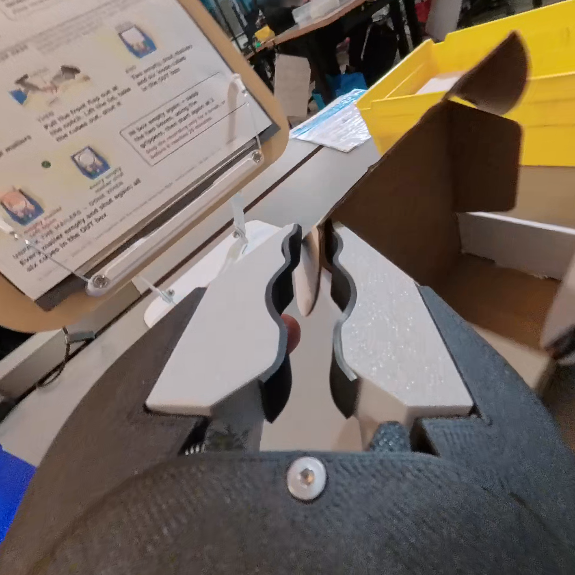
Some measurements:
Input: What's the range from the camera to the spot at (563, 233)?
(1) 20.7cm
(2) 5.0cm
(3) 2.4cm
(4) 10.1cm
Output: (1) 20.7cm
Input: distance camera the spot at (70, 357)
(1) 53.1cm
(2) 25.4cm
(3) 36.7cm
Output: (1) 53.1cm
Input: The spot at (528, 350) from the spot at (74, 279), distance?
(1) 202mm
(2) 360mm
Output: (2) 360mm
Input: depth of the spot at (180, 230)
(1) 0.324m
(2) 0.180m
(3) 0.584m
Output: (1) 0.324m
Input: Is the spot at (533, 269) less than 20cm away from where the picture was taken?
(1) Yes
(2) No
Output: (2) No
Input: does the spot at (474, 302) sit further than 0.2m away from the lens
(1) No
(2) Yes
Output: (2) Yes
